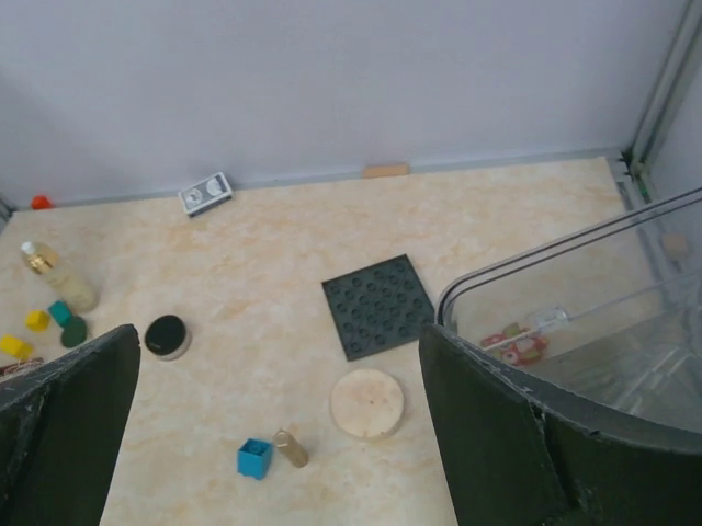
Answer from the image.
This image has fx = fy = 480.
Query: Moving your eyes upward from the bottom of the picture, which do you hit first: the beige disc or the gold-capped bottle @ (x=66, y=282)?
Result: the beige disc
Query: If the photo were read like a map with north at the top, which of the beige disc or the gold-capped bottle @ (x=66, y=282) would be further south?
Result: the beige disc
Query: If this photo were rotated 180 degrees, would the gold-capped bottle @ (x=66, y=282) end up left of centre?
Result: no
Query: After swapping the gold-capped bottle @ (x=66, y=282) with the beige disc, is the beige disc on the left or right side of the gold-capped bottle @ (x=66, y=282), as seen by the camera?
Result: left
